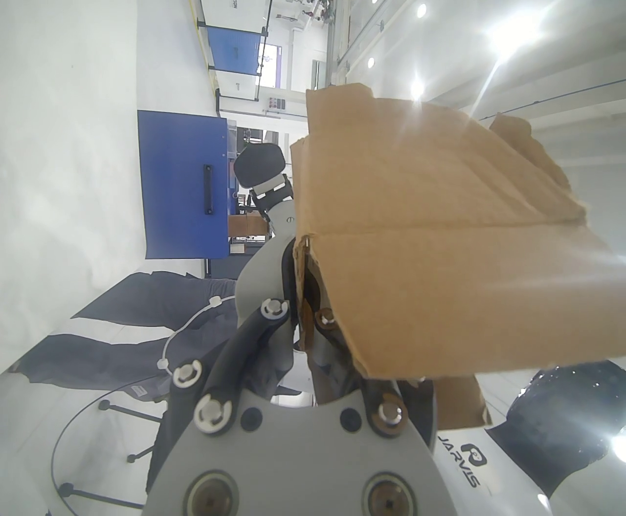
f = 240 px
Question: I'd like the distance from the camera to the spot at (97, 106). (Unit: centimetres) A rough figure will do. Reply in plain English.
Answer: The camera sees the spot at (97, 106) at a depth of 35 centimetres.

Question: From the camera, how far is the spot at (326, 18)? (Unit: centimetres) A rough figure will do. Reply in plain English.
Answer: From the viewpoint of this photo, the spot at (326, 18) is 546 centimetres away.

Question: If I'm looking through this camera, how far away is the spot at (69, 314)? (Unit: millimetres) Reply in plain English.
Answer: From the viewpoint of this photo, the spot at (69, 314) is 301 millimetres away.

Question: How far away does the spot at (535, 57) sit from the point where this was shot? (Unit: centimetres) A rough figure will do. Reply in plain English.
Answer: From where the picture was taken, the spot at (535, 57) is about 361 centimetres away.

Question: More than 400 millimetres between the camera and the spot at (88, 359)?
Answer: Yes

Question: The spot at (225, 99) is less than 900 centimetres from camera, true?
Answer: Yes

